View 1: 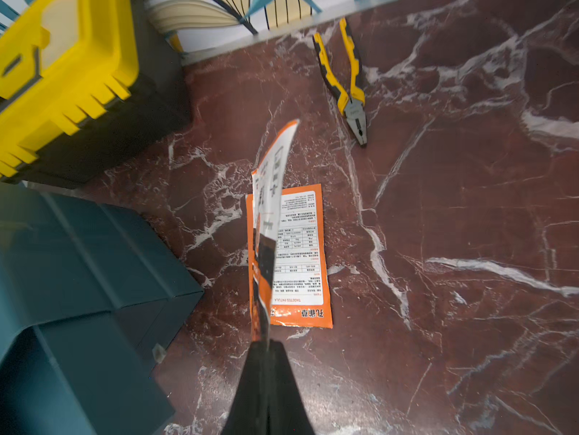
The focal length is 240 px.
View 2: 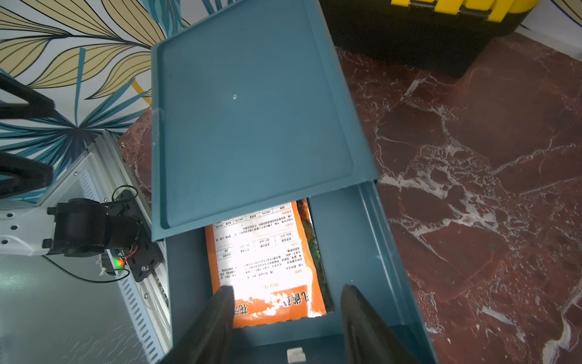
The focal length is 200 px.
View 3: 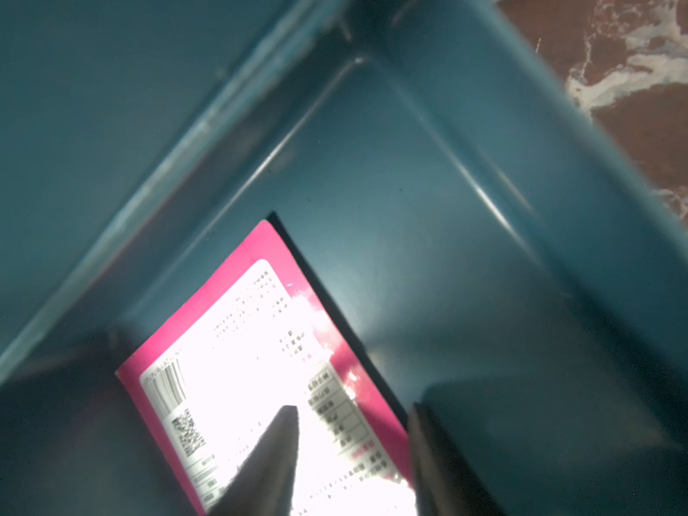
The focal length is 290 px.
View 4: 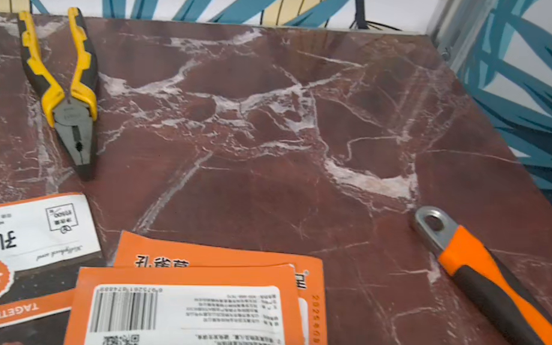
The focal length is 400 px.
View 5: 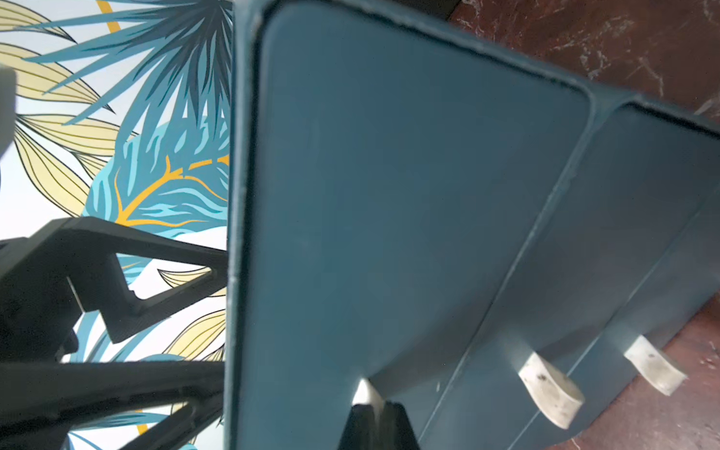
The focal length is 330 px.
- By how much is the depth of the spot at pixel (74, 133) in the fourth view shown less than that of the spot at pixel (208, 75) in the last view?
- 34.9cm
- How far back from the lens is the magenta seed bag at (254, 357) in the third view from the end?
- 11.2cm
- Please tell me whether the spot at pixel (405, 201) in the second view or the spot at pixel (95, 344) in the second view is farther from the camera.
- the spot at pixel (95, 344) in the second view
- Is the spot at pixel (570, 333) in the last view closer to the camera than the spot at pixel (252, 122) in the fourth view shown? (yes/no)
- yes
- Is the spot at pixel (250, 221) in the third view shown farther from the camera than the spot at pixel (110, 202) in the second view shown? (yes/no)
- no
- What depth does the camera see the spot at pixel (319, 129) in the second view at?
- 15.6cm
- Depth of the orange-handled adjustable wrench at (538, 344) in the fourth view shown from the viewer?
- 21.1cm
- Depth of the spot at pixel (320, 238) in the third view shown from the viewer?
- 10.5cm
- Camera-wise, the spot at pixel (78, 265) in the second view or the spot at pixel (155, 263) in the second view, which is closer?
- the spot at pixel (155, 263) in the second view
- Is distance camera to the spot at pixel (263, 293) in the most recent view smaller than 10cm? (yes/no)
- yes
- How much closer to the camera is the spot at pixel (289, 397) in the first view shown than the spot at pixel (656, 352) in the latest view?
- 7.7cm
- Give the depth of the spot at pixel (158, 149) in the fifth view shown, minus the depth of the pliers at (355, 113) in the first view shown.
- 24.8cm
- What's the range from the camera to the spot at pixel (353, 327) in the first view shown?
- 30.5cm
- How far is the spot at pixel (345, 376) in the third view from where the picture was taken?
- 10.5cm
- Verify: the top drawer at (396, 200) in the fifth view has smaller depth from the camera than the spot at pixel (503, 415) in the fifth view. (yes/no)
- yes
